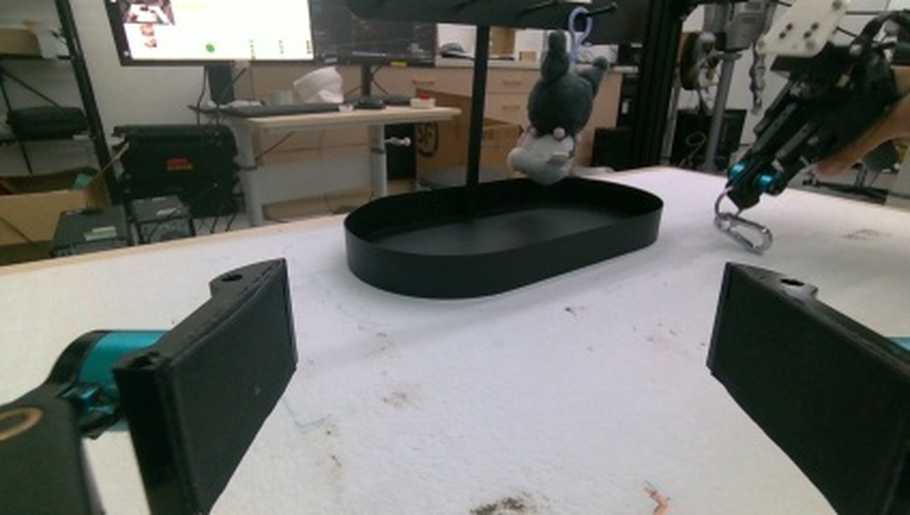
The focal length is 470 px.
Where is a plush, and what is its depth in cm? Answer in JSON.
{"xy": [563, 91], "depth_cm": 41.8}
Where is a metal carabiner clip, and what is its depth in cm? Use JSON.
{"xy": [728, 219], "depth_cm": 43.4}
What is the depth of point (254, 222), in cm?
177.3
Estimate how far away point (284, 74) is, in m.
1.767
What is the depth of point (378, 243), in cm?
38.7
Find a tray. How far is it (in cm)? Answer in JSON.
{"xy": [443, 243], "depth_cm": 39.1}
